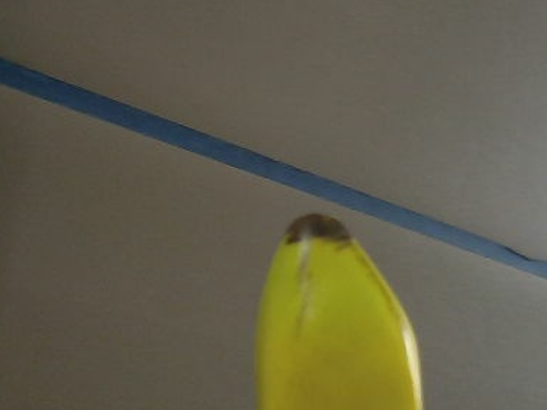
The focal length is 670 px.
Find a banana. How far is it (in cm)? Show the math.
Location: (337, 362)
Edges: (257, 372), (418, 366)
Size in pixels = sqrt((418 - 257)^2 + (372 - 366)^2) = 161 px
True size: about 3.0 cm
Distance = focal length * true size / size in pixels = 670 * 3.0 / 161 = 12.5 cm
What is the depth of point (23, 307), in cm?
28.0
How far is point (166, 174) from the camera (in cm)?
31.3
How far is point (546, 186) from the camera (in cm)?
45.1
